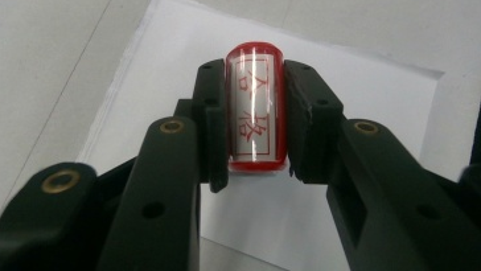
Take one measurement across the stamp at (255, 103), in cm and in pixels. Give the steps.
Physical size ≈ 4.7 cm
Edge pixels: (253, 42), (258, 172)
Size in pixels = sqrt((258 - 253)^2 + (172 - 42)^2) = 130 px
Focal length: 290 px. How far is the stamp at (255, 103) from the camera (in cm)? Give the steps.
Distance from the camera = focal length * physical size / size in pixels = 290 * 4.7 / 130 = 10.5 cm
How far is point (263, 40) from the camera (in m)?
0.148
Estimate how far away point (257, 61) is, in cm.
10.4
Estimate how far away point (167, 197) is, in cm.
5.7
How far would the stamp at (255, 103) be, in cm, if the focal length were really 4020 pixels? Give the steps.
Distance from the camera = focal length * physical size / size in pixels = 4020 * 4.7 / 130 = 145.3 cm
